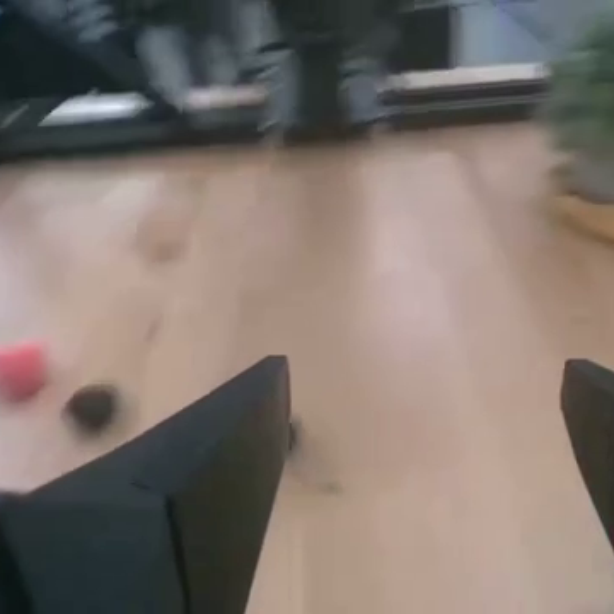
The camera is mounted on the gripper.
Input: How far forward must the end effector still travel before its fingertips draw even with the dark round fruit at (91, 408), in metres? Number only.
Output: 0.152
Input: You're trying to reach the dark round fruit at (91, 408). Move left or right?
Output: left
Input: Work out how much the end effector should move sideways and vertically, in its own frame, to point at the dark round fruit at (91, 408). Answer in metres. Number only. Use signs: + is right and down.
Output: -0.157, 0.097
